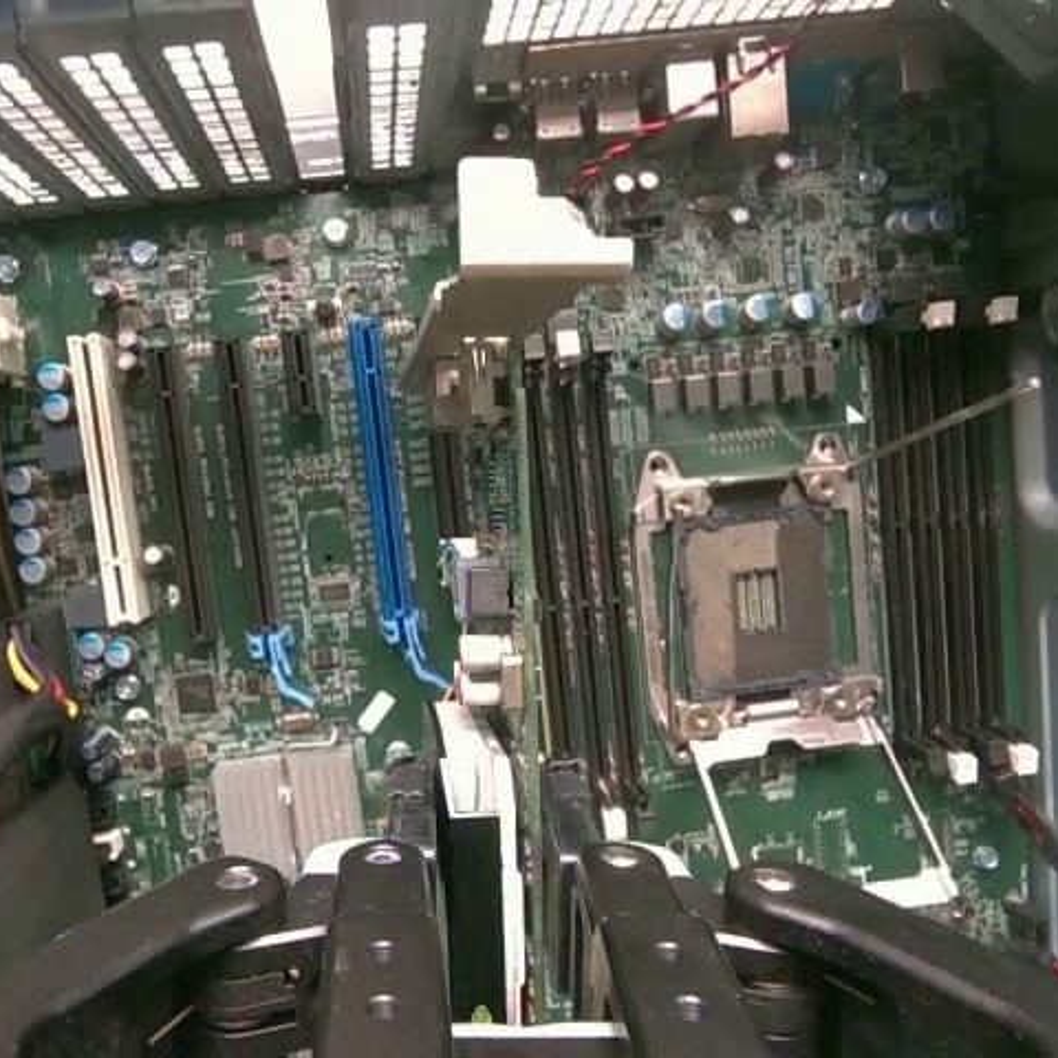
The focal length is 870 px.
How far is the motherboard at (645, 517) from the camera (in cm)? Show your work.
True size ≈ 31.6 cm
Edges: (20, 555), (1008, 496)
Size in pixels = sqrt((1008 - 20)^2 + (555 - 496)^2) = 990 px
Depth = focal length * true size / size in pixels = 870 * 31.6 / 990 = 27.8 cm
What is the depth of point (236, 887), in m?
0.099
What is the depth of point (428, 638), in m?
0.277
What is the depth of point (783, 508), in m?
0.277
